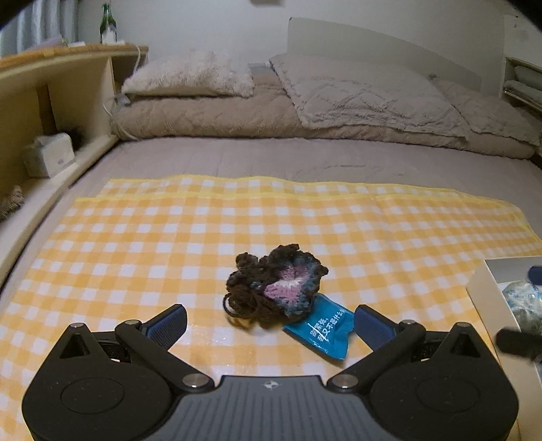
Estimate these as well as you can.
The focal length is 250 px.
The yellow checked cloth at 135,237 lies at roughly 300 mm from the camera.
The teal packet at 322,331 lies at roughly 212 mm from the camera.
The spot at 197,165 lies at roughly 473 mm from the camera.
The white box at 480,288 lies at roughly 228 mm from the camera.
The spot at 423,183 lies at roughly 471 mm from the camera.
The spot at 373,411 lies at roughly 45 mm from the camera.
